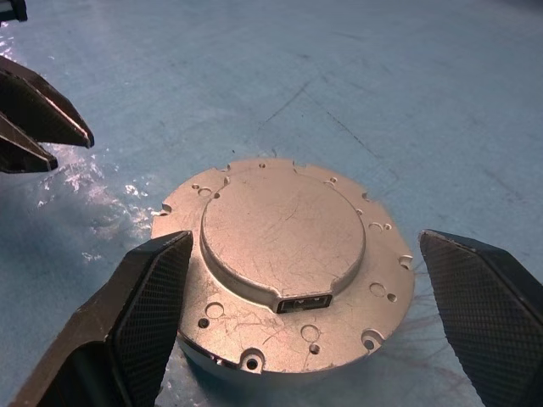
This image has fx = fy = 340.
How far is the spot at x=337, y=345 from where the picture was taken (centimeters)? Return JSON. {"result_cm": 8.9}
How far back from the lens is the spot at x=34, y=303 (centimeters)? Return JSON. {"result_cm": 14.6}
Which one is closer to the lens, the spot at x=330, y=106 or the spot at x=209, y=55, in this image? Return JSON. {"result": "spot at x=330, y=106"}
